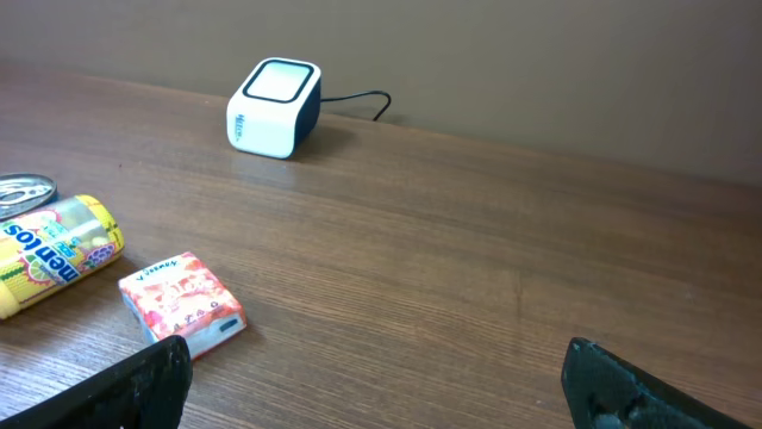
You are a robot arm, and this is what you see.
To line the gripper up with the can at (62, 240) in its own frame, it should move 22.0 cm to the left and 5.6 cm down.
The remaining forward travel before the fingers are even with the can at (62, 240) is 16.0 cm.
